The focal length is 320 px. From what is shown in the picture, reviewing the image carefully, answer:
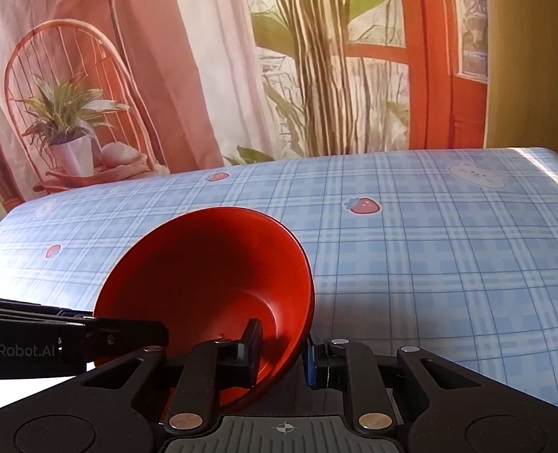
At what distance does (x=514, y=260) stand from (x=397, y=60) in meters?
0.277

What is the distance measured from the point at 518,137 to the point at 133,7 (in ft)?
1.913

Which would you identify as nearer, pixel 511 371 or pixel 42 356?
pixel 42 356

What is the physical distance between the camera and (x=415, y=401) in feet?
0.205

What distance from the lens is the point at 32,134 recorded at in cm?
56.1

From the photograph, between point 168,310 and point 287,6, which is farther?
point 287,6

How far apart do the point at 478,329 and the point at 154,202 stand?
1.154 feet

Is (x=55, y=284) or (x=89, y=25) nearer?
(x=55, y=284)

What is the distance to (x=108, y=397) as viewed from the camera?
5.6 centimetres

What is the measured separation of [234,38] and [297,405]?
427 mm

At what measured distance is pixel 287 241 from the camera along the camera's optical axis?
14.4 cm

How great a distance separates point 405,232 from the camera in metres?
0.245

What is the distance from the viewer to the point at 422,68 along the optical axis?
0.338 metres

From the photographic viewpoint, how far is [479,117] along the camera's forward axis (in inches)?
13.59

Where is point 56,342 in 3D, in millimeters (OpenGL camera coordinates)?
(-81, -40, -91)

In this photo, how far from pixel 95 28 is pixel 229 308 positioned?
50.8cm

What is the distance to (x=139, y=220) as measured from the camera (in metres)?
0.340

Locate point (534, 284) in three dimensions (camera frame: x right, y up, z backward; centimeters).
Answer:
(18.3, -3.8, -17.5)

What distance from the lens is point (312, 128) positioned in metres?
0.448

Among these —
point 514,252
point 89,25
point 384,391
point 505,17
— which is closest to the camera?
point 384,391

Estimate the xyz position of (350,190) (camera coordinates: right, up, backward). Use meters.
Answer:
(0.069, 0.035, -0.306)

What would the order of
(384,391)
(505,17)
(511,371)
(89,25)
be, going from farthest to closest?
(89,25)
(505,17)
(511,371)
(384,391)

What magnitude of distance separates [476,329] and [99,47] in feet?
1.977
